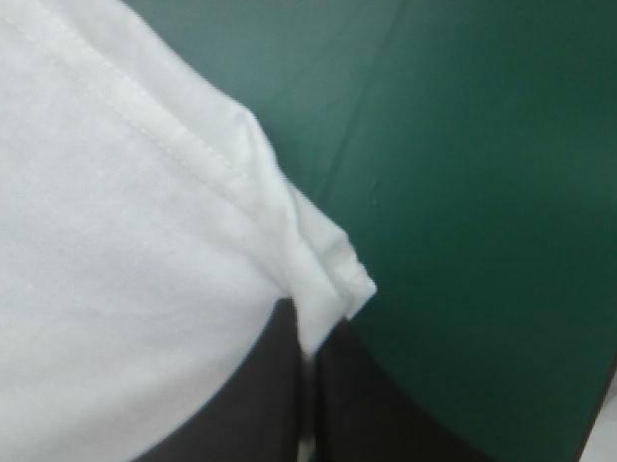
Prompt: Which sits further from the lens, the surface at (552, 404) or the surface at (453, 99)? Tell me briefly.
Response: It's the surface at (552, 404).

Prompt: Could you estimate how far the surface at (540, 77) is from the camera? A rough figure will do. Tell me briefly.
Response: Close to 12 cm.

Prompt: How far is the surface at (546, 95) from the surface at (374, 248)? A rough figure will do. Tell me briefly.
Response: Best guess: 6 cm.

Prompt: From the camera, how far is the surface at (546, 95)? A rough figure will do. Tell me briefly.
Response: 12 cm.

